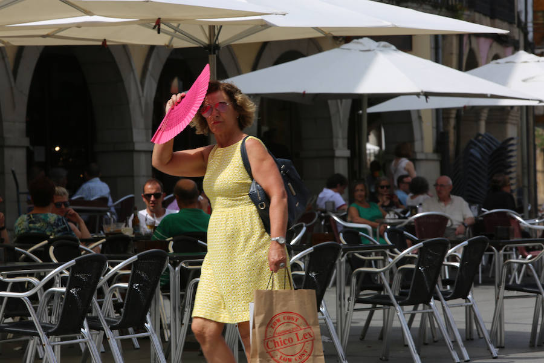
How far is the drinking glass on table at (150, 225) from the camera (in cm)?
1734.4
